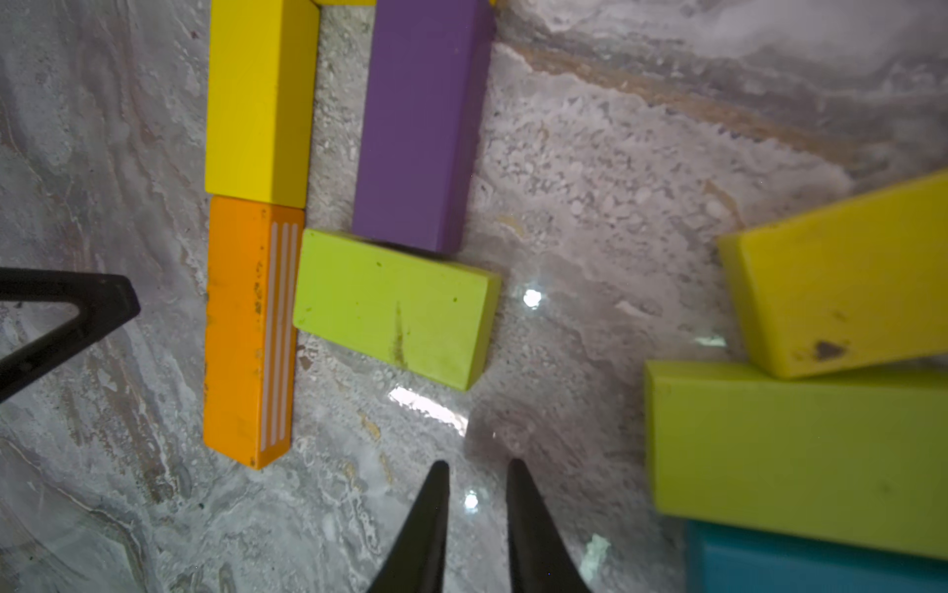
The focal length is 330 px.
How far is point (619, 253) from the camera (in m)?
0.087
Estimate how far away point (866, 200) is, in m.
0.061
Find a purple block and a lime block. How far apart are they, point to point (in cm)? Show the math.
Purple block: pixel (419, 123), depth ≈ 8.5 cm
Lime block: pixel (395, 307), depth ≈ 9.3 cm
Gap across the image ≈ 4.5 cm
Depth gap = 9.3 − 8.5 = 0.8 cm
Straight-line distance = √(gap across the image² + depth gap²) = √(4.5² + 0.8²) = 4.6 cm
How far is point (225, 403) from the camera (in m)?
0.119
